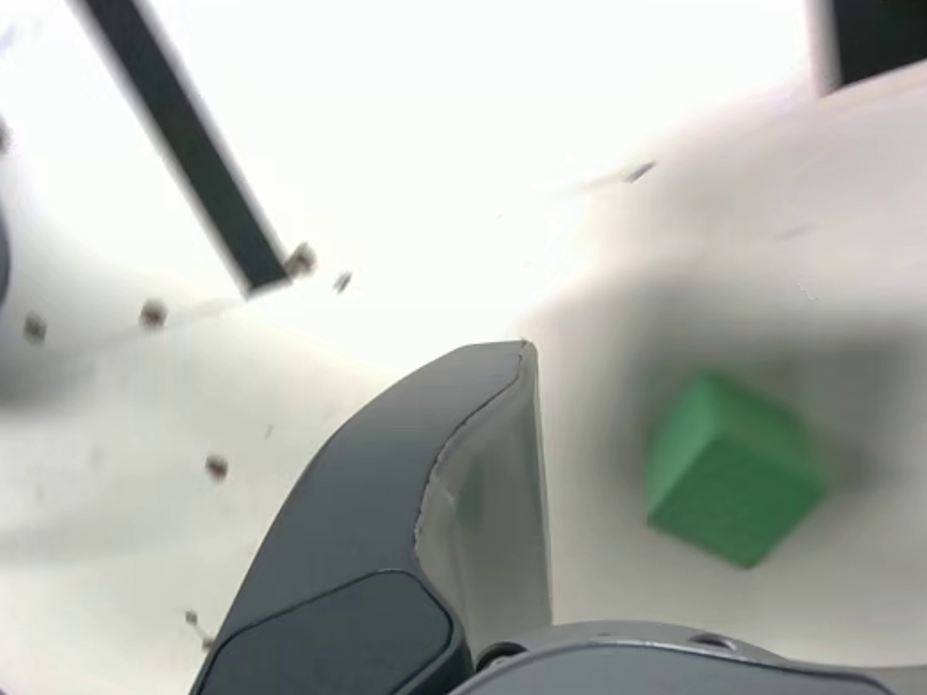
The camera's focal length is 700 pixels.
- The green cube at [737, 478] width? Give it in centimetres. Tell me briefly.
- The physical width of the green cube at [737, 478] comes out to 5.5 cm.
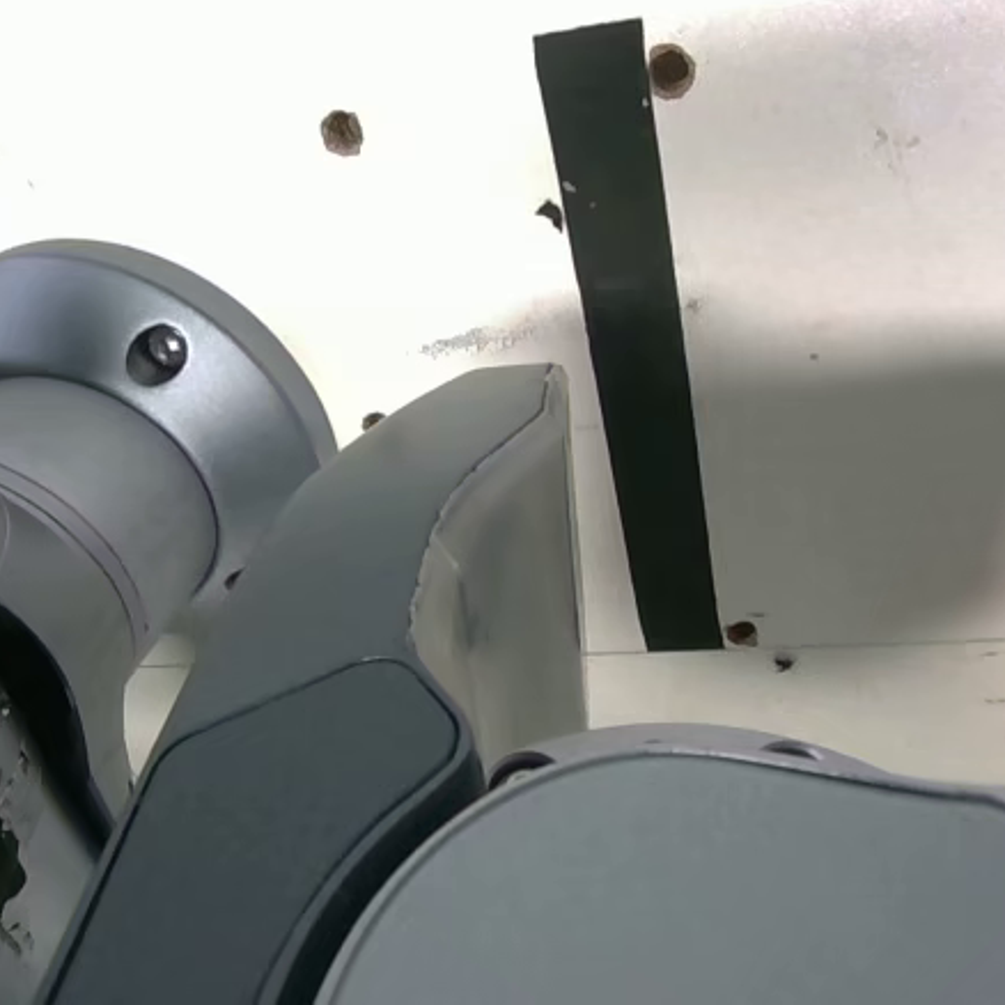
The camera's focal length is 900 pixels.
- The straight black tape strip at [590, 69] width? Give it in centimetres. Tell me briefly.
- The physical width of the straight black tape strip at [590, 69] comes out to 1.9 cm.
